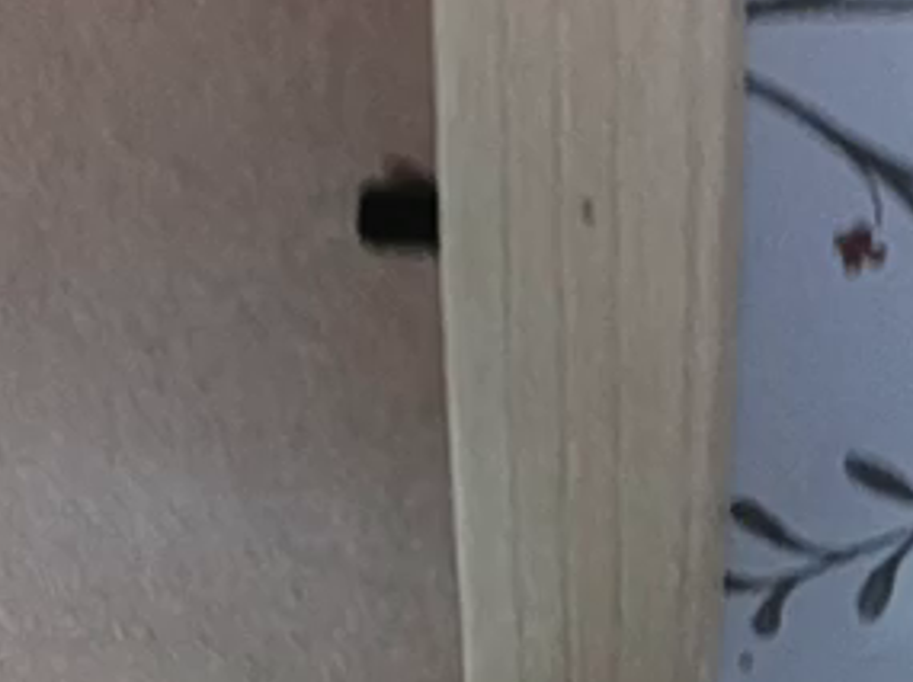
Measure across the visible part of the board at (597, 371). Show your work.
Actual span: about 2.0 cm
Endpoints: (450, 371), (722, 371)
Span in the image = 722 - 450 = 272 px
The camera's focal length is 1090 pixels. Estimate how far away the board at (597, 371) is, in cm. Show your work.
Depth = focal length * actual span / span in the image = 1090 * 2.0 / 272 = 8.0 cm
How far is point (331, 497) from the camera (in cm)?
9.7
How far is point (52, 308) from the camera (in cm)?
9.6
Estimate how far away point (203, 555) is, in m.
0.10
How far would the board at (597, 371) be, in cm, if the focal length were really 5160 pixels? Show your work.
Depth = focal length * actual span / span in the image = 5160 * 2.0 / 272 = 37.9 cm
